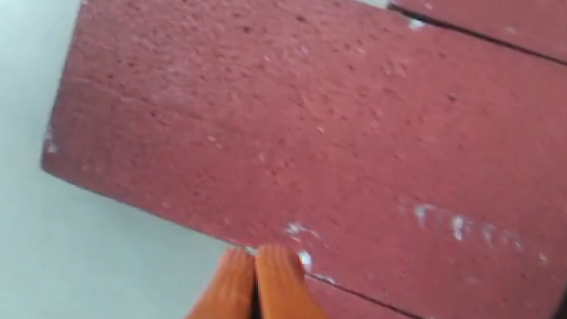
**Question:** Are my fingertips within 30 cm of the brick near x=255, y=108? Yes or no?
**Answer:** Yes.

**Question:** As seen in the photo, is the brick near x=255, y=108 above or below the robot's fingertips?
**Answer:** Above.

